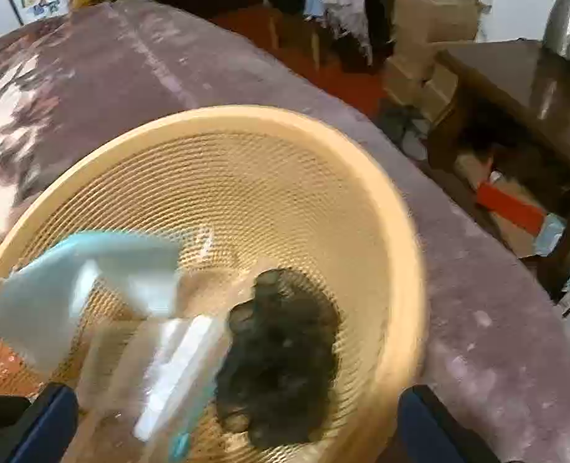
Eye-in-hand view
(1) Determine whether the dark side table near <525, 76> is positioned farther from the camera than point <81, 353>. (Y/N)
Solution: Y
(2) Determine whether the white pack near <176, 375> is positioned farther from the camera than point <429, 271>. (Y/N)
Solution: N
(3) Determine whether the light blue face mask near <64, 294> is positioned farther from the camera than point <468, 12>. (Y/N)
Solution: N
